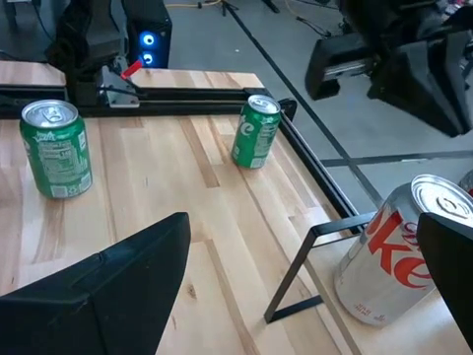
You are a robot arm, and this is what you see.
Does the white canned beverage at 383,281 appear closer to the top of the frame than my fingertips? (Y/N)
N.
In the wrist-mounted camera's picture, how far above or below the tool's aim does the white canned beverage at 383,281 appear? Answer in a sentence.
In end-effector coordinates, the vertical delta from the gripper's pointing axis to the white canned beverage at 383,281 is 0.095 m down.
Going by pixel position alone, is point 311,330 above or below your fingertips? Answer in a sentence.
In the photo, point 311,330 is below the fingertips.
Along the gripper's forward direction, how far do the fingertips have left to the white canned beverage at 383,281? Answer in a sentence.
The forward distance from the fingertips along the gripper's pointing direction to the white canned beverage at 383,281 is 0.090 m.
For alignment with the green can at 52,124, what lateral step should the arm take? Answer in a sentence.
The left-right offset of the green can at 52,124 with respect to the end effector is 0.268 m to the left.
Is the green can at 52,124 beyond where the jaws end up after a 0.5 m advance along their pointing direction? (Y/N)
N.
